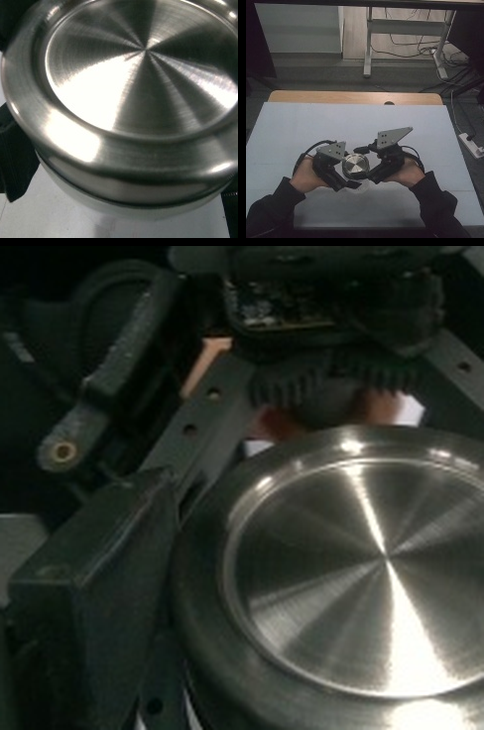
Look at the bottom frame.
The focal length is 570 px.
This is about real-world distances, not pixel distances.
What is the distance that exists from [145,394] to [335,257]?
0.174 ft

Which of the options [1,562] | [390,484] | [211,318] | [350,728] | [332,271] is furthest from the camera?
[1,562]

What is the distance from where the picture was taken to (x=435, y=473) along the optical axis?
0.288 feet

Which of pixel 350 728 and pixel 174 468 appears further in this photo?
pixel 174 468

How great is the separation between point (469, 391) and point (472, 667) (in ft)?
0.232

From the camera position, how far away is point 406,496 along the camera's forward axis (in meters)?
0.085

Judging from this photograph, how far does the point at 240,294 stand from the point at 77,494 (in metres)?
0.056

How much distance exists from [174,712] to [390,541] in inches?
2.55

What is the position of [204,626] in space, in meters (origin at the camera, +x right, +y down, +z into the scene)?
(-0.005, 0.018, 0.077)

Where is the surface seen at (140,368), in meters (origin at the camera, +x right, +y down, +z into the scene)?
(-0.021, -0.026, 0.127)

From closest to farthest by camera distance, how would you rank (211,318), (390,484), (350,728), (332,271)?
1. (350,728)
2. (390,484)
3. (332,271)
4. (211,318)

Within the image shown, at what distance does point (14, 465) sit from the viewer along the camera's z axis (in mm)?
328

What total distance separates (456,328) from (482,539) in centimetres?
7.6

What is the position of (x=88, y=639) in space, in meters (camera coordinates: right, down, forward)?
(-0.017, 0.017, 0.067)

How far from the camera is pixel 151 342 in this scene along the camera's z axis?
0.127 meters

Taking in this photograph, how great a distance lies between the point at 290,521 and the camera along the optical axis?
0.086 metres

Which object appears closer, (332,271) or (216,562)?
(216,562)

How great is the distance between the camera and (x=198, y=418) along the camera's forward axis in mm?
126

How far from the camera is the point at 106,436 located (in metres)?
0.127

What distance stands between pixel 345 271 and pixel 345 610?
69 millimetres

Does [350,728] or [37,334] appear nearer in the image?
[350,728]

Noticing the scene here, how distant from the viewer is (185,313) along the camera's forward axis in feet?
0.440

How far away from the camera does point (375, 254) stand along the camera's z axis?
0.100 meters
